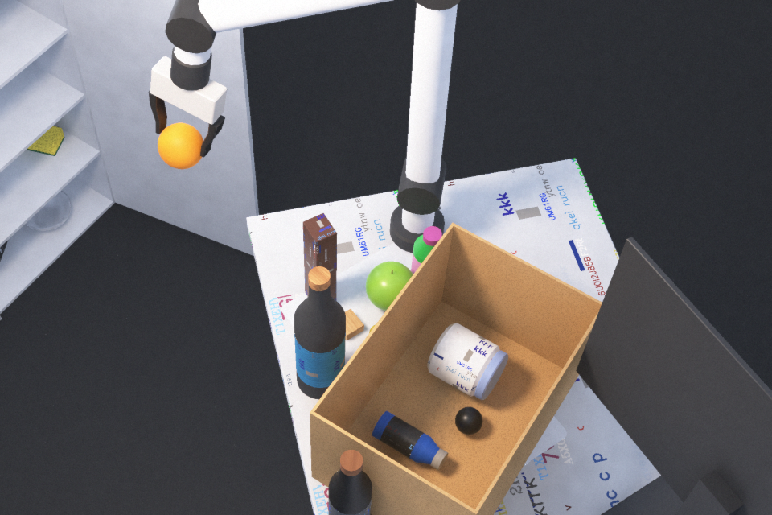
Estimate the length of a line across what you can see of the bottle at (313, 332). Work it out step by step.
Physical size ≈ 7.3 cm
Opposite edges: (294, 332), (345, 332)
Apparent size = 345 - 294 = 51 px
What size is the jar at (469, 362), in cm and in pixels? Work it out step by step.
Physical size ≈ 11.0 cm
Opposite edges: (436, 343), (498, 379)
Apparent size = sqrt((498 - 436)^2 + (379 - 343)^2) = 72 px
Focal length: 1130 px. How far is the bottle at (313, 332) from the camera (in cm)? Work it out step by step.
Distance = focal length * physical size / apparent size = 1130 * 7.3 / 51 = 161.7 cm
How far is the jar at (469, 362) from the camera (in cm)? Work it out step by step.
Distance = focal length * physical size / apparent size = 1130 * 11.0 / 72 = 172.6 cm
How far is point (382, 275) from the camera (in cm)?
182.6
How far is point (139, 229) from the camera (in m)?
3.06
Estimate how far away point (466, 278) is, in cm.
179.4
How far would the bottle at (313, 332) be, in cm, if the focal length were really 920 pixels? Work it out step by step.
Distance = focal length * physical size / apparent size = 920 * 7.3 / 51 = 131.7 cm
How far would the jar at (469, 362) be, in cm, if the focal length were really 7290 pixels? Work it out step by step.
Distance = focal length * physical size / apparent size = 7290 * 11.0 / 72 = 1113.8 cm
